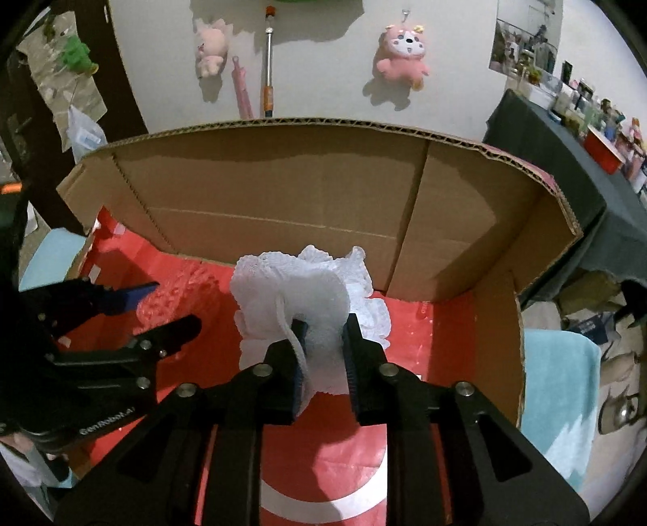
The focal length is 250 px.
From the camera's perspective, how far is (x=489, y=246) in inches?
4.83

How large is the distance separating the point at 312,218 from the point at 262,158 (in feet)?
0.151

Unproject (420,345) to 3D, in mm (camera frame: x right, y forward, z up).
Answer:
(75, 172, -67)

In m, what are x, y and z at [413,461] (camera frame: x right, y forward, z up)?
(0.021, 0.040, -0.047)

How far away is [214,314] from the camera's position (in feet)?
0.597

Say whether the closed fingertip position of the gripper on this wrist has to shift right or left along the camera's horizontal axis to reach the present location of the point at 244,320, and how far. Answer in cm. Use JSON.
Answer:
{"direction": "left", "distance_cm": 4.6}

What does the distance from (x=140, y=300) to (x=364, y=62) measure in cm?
98.0

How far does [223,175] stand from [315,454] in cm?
18.8

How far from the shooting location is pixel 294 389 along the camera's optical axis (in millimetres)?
74

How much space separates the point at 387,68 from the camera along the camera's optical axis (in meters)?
0.635

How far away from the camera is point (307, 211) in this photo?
0.461ft

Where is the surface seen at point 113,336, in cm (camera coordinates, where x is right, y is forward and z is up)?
(-20.4, 17.1, -7.7)

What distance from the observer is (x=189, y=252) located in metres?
0.219

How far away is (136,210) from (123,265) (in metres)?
0.063

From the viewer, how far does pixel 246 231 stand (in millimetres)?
170

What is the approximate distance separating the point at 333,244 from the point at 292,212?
3.4 cm

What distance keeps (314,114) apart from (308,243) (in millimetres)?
984

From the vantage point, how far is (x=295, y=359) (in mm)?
88

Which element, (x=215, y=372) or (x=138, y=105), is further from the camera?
(x=138, y=105)

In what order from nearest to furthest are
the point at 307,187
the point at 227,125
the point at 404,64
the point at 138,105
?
the point at 227,125
the point at 307,187
the point at 404,64
the point at 138,105

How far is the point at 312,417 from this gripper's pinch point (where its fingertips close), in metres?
0.076

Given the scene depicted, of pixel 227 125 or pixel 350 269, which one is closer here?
pixel 227 125

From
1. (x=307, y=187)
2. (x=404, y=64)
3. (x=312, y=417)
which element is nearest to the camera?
(x=307, y=187)

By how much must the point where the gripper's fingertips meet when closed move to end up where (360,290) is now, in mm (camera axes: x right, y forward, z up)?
(20, 5, 19)

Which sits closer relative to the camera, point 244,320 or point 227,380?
point 244,320

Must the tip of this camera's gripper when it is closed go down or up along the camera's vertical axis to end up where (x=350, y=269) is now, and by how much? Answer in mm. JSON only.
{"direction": "up", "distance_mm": 31}

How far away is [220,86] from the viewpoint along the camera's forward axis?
872 mm
